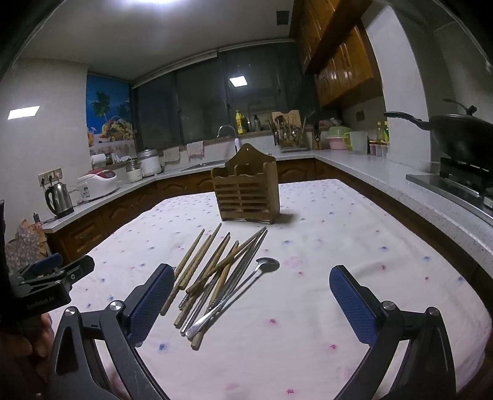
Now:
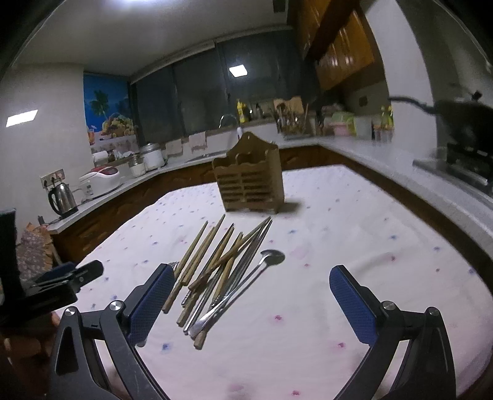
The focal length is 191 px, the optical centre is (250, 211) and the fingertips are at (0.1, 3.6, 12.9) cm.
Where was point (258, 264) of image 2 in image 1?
[253, 271]
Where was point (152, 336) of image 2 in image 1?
[151, 336]
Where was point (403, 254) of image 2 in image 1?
[393, 263]
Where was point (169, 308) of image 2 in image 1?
[166, 311]
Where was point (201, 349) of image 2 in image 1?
[198, 350]
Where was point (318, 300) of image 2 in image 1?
[311, 305]
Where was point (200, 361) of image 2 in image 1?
[198, 361]
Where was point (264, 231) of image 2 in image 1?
[260, 240]
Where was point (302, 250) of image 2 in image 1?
[296, 259]
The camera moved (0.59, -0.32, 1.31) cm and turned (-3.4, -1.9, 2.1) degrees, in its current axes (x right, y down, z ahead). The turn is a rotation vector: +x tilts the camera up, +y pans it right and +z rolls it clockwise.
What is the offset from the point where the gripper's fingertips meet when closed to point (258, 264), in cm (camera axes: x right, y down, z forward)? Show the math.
In image 1: (253, 271)
Lens distortion: small
Without the rotation = (253, 271) rotated by (3.4, 1.9, -2.1) degrees = (261, 259)
Parallax in y = 259 − 264 = -5 px, too small to triangulate
Estimated depth ≈ 26.7 cm
Right of the camera ≈ 1.1 cm
Down from the camera ≈ 7.8 cm
Offset = (right, down, depth) − fingertips = (1.1, 7.8, 26.7) − (0.1, 3.6, 12.9) = (1.0, 4.2, 13.8) cm
Between the fingers? no
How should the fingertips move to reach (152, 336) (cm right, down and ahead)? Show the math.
In image 1: (151, 336)
Lens distortion: noticeable, but triangulation still works here
Without the rotation = (151, 336) rotated by (3.4, 1.9, -2.1) degrees = (166, 322)
Parallax in x = 166 − 152 = 14 px
Pixels from centre = 166 − 250 = -84 px
Depth = (focal length × move right − pixels from centre × move ahead) / parallax = (191 × 0.59 − (-84) × 1.31) / 14 = (112.69 − (-110.04)) / 14 = 222.73 / 14 = 15.9 cm
Right of the camera ≈ -11.1 cm
Down from the camera ≈ 14.3 cm
Offset = (right, down, depth) − fingertips = (-11.1, 14.3, 15.9) − (0.1, 3.6, 12.9) = (-11.2, 10.7, 3.0) cm
Between the fingers? no
